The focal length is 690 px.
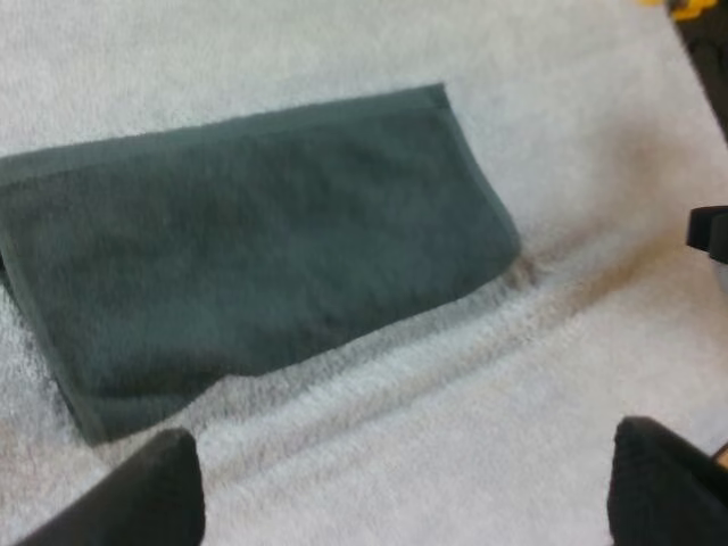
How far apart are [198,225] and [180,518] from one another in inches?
11.69

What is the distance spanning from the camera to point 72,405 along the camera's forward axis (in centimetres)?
33.3

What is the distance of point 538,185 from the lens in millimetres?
511

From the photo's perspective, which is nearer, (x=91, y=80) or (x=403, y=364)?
(x=91, y=80)

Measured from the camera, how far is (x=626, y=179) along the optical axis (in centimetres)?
56.1

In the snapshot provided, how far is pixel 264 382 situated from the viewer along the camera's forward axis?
38.3 centimetres

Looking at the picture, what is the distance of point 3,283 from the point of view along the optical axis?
0.329 meters

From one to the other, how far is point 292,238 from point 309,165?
0.046m

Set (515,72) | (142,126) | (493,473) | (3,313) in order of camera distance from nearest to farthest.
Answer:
(3,313) → (142,126) → (493,473) → (515,72)

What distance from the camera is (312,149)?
1.362 ft

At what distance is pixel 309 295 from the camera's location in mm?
400

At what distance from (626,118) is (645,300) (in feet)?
0.503

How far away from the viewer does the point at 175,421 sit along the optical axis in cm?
35.5

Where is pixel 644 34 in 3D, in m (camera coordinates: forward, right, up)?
(0.611, 0.232, 0.219)

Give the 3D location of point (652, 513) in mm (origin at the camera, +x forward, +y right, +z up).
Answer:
(87, 34, -29)

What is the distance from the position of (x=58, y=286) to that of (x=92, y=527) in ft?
0.965

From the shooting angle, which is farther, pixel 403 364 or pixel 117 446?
pixel 403 364

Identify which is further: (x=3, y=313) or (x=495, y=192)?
(x=495, y=192)

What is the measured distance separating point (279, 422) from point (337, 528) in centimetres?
6.7

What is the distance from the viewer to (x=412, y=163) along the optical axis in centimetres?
45.1

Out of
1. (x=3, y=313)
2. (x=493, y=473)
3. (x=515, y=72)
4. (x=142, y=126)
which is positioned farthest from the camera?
(x=515, y=72)

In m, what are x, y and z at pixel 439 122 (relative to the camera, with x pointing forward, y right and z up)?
(0.471, 0.041, 0.111)

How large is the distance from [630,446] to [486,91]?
44.5 centimetres
